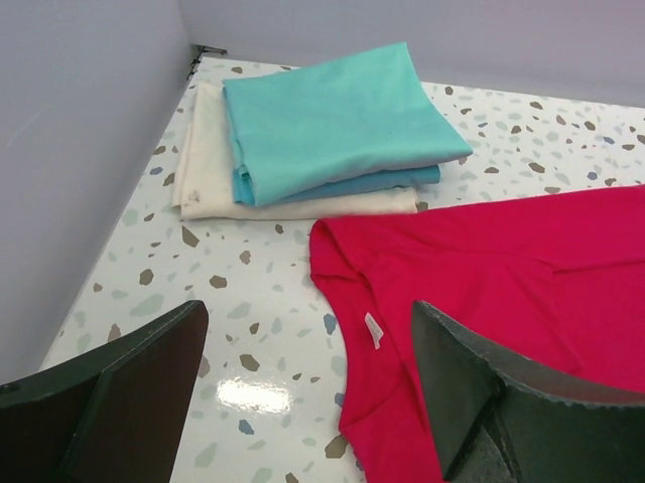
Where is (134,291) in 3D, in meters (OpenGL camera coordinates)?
(-0.198, -0.047, -0.398)

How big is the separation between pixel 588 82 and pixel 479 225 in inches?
13.70

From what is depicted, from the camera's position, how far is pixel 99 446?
0.255ft

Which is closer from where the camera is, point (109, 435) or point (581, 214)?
point (109, 435)

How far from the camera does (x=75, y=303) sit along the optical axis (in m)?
0.393

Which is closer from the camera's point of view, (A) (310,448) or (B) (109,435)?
(B) (109,435)

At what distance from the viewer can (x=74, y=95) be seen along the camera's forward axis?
39.3 cm

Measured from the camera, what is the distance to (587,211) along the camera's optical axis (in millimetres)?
463

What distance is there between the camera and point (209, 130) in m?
0.478

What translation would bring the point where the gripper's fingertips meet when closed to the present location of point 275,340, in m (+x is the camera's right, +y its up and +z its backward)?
(-0.043, -0.068, -0.228)

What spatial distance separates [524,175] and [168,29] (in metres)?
0.529

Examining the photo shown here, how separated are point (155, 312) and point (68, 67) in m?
0.255

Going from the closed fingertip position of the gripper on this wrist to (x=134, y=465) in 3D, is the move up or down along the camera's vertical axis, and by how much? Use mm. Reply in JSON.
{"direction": "down", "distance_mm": 28}

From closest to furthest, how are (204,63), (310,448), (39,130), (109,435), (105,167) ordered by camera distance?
(109,435) < (310,448) < (39,130) < (105,167) < (204,63)

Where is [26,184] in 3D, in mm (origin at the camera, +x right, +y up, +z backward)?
(-274, 55, -352)

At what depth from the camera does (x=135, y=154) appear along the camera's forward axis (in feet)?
1.646

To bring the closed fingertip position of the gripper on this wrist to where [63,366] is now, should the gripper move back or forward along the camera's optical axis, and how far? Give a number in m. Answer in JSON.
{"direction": "back", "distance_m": 0.063}

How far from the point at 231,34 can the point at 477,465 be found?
2.187 feet

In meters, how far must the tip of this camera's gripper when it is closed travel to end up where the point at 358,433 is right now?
0.225

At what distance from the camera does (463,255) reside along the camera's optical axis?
0.424 m

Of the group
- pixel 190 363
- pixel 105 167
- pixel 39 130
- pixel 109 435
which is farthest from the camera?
pixel 105 167

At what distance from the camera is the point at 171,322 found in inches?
4.60

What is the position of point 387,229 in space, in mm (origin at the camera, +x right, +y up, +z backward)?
(64, 16, -433)

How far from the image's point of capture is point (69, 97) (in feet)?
1.270

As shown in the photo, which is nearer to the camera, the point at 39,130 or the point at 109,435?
the point at 109,435

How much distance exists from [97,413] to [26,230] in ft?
1.213

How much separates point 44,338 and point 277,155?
296 mm
